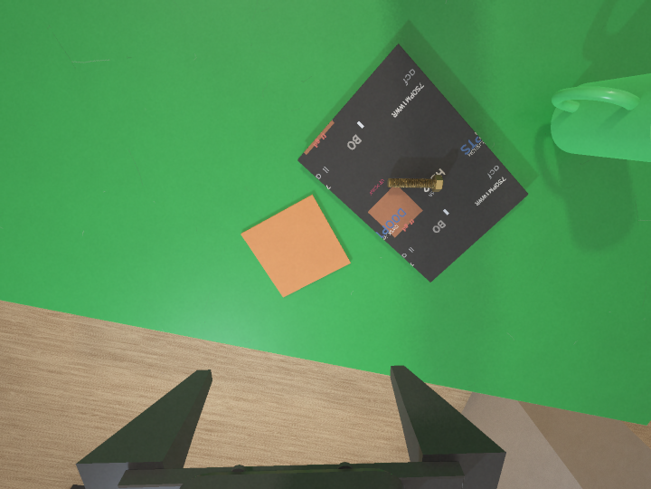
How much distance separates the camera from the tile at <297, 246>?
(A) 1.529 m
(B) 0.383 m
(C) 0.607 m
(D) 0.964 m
B
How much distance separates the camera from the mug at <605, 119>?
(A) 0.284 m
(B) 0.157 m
A
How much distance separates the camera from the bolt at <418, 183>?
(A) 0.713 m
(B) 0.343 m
B
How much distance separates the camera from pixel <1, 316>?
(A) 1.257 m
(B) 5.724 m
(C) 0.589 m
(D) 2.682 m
A
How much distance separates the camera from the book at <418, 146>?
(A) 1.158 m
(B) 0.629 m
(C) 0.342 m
C
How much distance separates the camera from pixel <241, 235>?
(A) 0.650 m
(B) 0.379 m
B
